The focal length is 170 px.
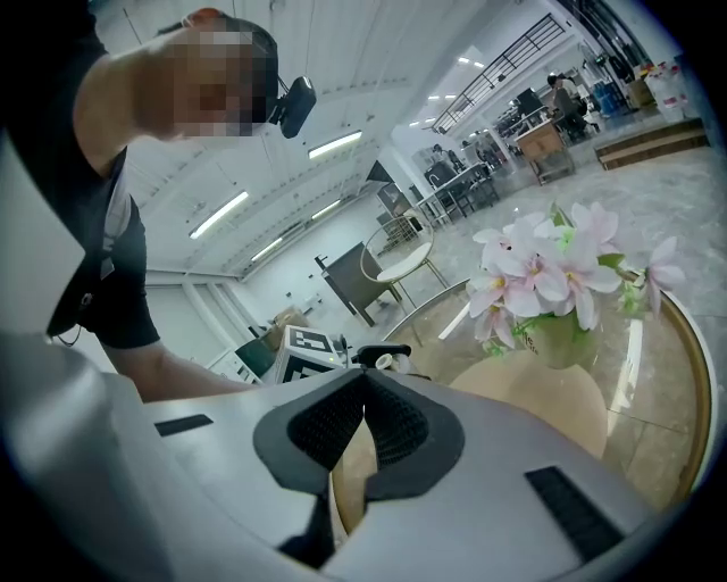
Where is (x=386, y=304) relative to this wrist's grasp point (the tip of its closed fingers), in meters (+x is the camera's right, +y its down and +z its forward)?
(0.311, 0.189, 2.014)

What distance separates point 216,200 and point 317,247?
274.7cm

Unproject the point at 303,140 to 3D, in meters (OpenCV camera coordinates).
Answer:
(-1.068, -2.629, 2.480)

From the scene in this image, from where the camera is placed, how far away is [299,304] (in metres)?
4.616

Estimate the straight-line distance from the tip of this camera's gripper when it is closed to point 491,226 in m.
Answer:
2.497

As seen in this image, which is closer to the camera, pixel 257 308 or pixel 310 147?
pixel 310 147

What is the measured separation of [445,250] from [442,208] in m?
2.161

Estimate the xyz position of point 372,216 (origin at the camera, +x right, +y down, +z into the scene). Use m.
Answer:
(0.276, -1.996, 4.801)

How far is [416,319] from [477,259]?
4.429 ft

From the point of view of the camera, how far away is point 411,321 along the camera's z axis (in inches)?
19.70

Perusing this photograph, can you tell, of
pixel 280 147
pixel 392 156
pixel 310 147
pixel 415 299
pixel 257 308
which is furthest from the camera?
pixel 257 308

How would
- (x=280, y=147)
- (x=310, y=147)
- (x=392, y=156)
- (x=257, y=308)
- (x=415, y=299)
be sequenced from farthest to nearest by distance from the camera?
1. (x=257, y=308)
2. (x=392, y=156)
3. (x=310, y=147)
4. (x=280, y=147)
5. (x=415, y=299)

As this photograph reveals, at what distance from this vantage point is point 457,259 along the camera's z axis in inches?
68.83

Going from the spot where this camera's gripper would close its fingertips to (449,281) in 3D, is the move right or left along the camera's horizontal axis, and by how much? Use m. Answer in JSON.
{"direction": "right", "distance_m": 0.808}

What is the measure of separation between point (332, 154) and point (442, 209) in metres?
2.965

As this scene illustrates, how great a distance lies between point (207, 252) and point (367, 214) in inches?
167.29

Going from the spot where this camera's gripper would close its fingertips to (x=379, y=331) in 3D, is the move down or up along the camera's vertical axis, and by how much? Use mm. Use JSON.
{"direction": "down", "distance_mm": 398}

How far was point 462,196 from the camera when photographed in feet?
10.189

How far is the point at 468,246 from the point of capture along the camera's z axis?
183.5cm

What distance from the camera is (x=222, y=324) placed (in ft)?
11.568

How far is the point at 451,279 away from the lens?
149.9 centimetres

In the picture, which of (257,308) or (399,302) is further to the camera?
(257,308)

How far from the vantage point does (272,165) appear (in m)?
2.575

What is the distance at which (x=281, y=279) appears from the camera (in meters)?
4.582

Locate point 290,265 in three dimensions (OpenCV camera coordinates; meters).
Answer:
(-2.042, -0.546, 4.601)

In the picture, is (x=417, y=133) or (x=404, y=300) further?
(x=417, y=133)

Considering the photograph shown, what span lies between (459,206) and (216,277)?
256.57 inches
